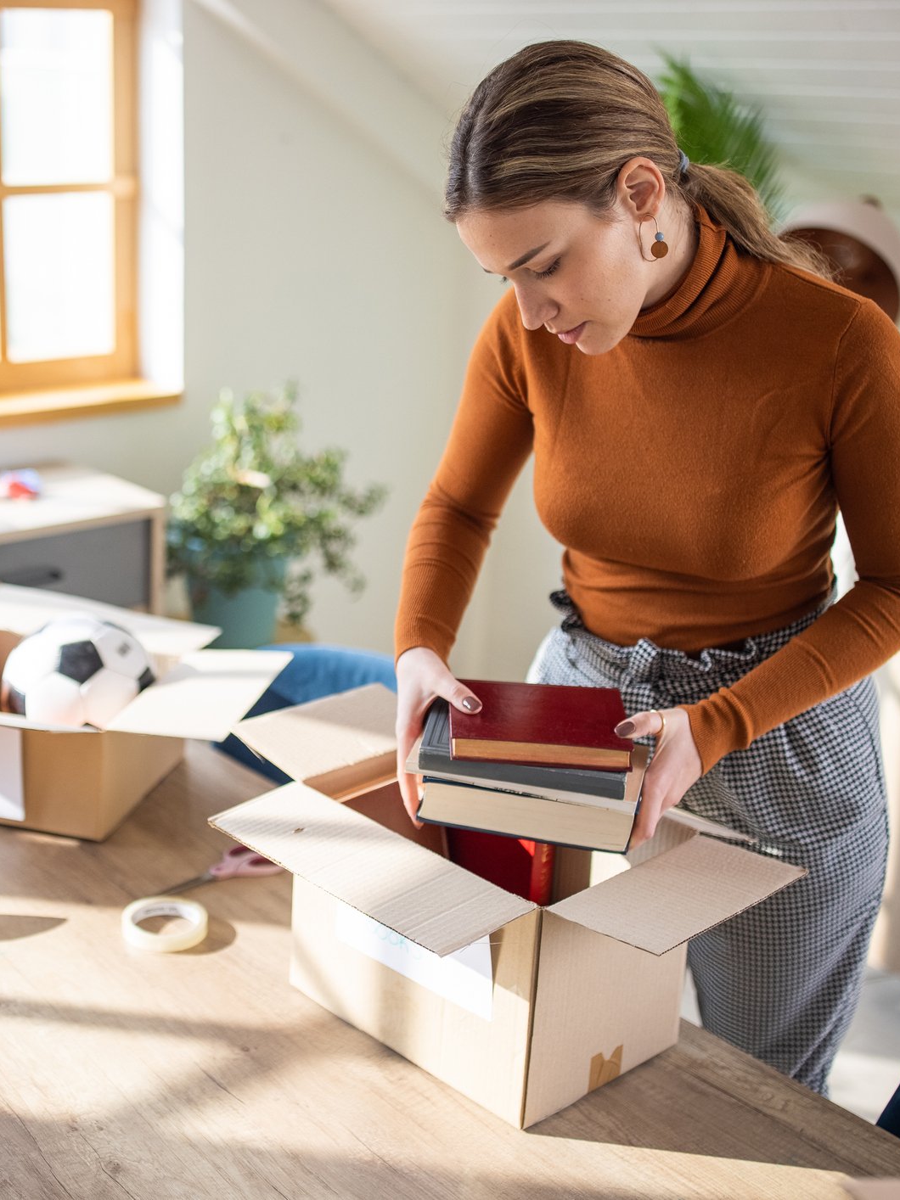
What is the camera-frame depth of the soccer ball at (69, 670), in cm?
174.5
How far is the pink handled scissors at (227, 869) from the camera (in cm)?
168.9
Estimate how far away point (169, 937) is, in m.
1.56
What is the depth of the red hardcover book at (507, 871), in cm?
152.3
